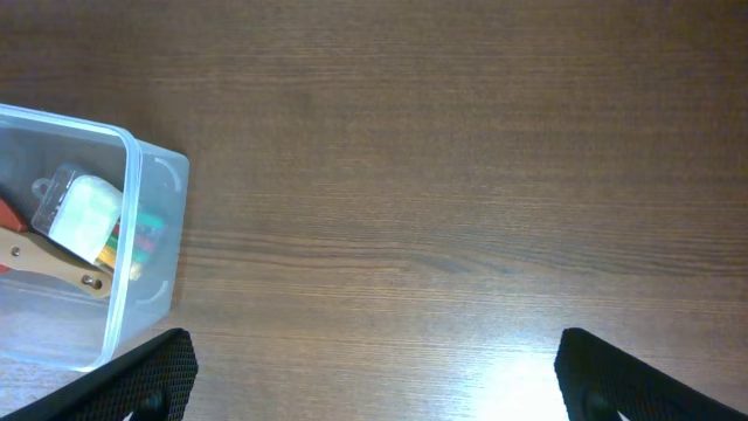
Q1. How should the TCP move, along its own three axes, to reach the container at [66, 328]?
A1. 0.313 metres to the left, 0.199 metres down and 0.225 metres forward.

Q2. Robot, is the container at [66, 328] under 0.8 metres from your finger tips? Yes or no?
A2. Yes.

